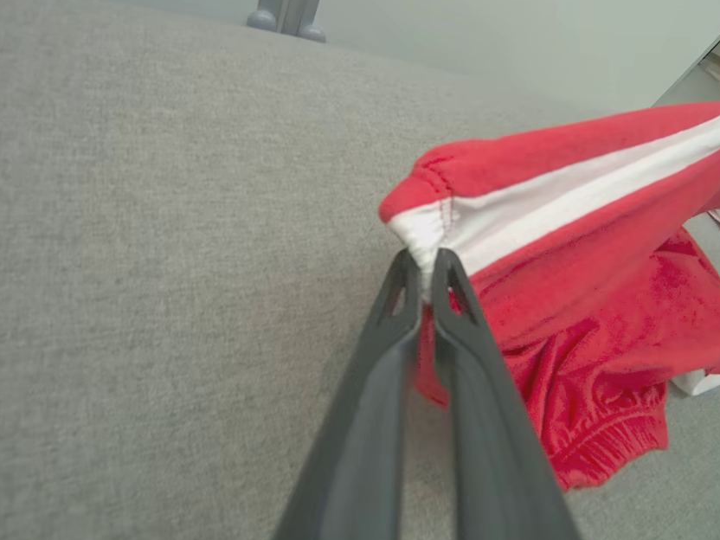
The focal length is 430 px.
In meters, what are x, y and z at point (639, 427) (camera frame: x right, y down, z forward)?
(0.132, 0.076, 0.188)

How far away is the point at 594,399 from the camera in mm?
188

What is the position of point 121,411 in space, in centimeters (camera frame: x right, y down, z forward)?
(-7.5, 4.4, 14.5)

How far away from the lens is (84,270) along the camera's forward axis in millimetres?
164

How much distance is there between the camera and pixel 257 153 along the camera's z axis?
22.5cm

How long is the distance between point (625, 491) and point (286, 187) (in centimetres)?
22.2

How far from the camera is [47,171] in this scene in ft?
0.59

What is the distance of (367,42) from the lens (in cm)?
65.0

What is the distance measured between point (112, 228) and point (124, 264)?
1.7cm

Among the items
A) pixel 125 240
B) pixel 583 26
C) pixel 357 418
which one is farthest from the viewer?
pixel 583 26

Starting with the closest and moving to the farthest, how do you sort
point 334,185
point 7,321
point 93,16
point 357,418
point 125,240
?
point 357,418 → point 7,321 → point 125,240 → point 334,185 → point 93,16

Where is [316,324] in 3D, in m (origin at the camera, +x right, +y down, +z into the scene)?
(-0.017, 0.022, 0.181)

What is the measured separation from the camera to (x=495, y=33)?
0.69m

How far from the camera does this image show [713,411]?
24.3 cm

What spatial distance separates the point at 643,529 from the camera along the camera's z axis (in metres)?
0.19

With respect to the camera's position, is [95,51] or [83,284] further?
[95,51]

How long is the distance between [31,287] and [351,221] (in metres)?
0.13

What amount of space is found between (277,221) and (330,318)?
0.180 feet

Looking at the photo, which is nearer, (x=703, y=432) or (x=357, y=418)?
(x=357, y=418)

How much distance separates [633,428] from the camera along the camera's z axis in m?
0.19

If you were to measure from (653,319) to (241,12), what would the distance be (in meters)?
0.62

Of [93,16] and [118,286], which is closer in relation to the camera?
[118,286]

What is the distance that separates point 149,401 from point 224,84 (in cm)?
18.5
